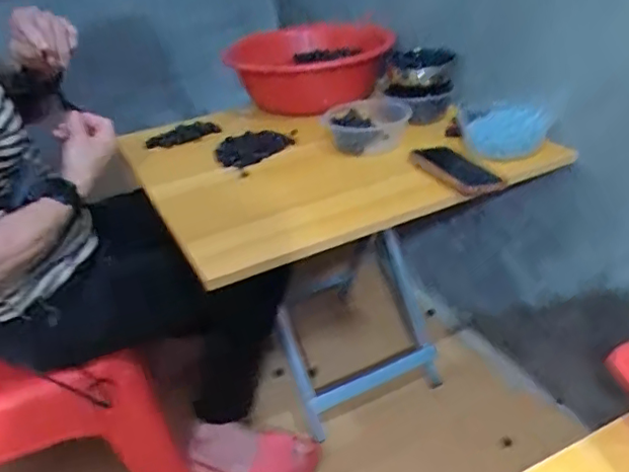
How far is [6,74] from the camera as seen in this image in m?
0.756

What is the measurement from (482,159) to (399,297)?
53.2 centimetres

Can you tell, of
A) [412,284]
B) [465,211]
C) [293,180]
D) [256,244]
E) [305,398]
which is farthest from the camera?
[412,284]

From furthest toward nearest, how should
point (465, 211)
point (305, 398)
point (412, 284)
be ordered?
point (412, 284), point (465, 211), point (305, 398)

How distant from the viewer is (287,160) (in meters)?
0.962

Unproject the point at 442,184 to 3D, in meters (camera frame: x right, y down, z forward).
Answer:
(0.180, -0.072, 0.830)

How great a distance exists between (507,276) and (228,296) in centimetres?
61.3

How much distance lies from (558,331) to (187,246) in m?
0.717

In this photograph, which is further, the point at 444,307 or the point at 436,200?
the point at 444,307

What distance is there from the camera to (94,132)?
0.853m

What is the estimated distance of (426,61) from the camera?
1134 mm

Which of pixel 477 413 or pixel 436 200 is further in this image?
pixel 477 413

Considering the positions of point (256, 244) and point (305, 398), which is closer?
point (256, 244)

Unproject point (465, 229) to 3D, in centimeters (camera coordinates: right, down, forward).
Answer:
(31.9, -1.4, 124.7)

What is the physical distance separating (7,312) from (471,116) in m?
0.776

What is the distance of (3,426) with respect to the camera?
0.822m

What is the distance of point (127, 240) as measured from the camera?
859mm

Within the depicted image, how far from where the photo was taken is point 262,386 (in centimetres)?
130.1

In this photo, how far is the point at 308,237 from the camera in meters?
0.760

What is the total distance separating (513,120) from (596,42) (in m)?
0.245

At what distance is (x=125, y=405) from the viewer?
0.933m

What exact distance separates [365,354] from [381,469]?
1.055ft

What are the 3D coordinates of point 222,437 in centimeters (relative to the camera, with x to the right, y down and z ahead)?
(-16.0, 34.9, 102.4)
